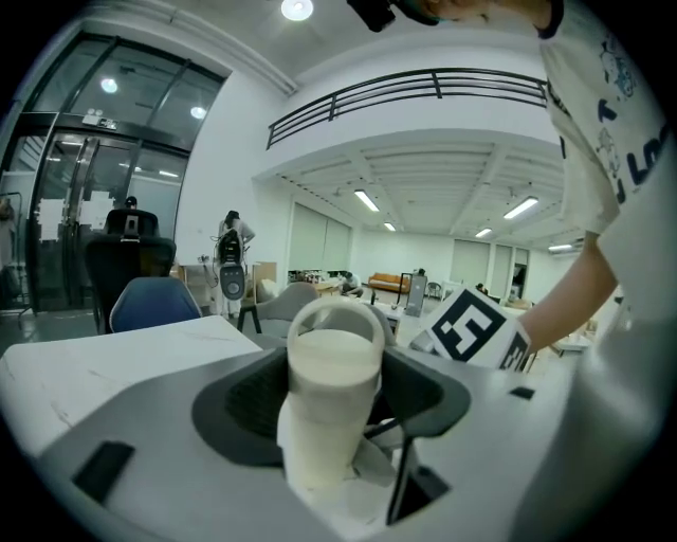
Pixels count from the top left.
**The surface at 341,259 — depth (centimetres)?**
about 593.9 cm

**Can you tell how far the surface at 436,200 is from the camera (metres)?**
about 3.153 m

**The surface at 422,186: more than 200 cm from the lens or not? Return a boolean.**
true

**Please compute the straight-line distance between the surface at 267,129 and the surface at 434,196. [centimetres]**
about 385.5 cm

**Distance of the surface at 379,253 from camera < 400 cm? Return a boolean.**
false

